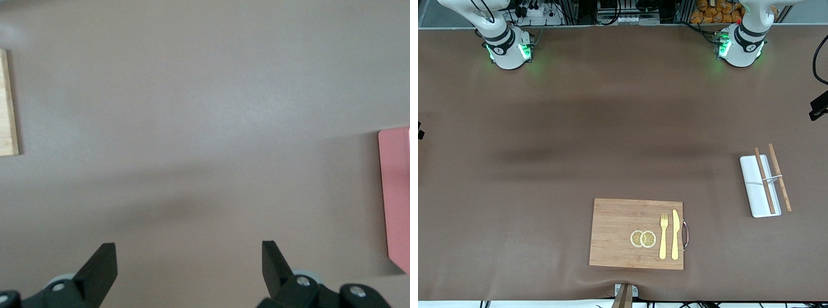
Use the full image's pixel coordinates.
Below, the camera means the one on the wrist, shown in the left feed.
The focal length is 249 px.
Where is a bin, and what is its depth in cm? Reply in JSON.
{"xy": [397, 192], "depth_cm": 50.1}
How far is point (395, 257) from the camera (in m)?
0.534
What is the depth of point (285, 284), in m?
0.107
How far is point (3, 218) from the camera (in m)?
0.574
